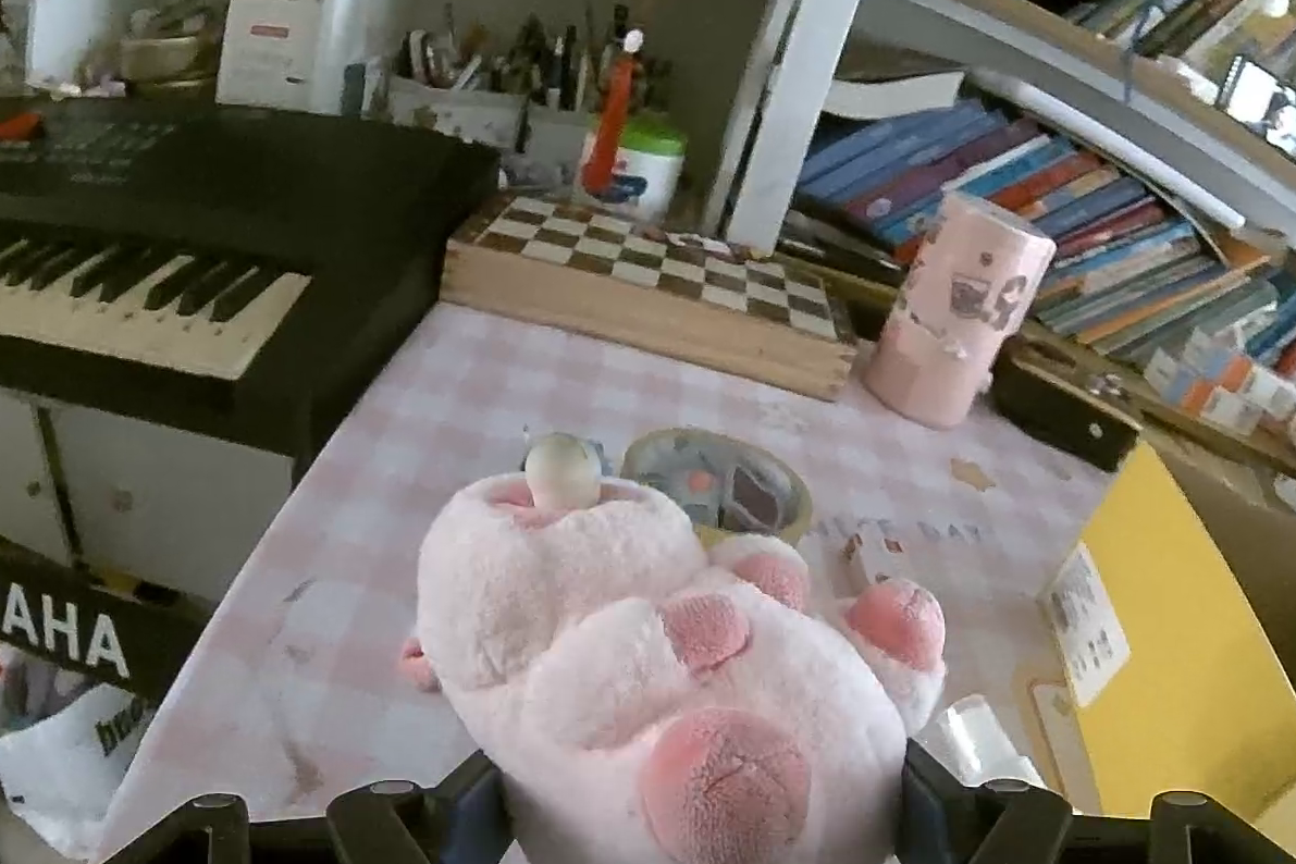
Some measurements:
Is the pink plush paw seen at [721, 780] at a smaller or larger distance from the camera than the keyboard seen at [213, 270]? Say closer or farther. Closer.
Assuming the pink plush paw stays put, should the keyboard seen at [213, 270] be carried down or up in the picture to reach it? Down.
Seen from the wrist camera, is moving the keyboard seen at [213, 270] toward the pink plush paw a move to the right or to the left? Right.
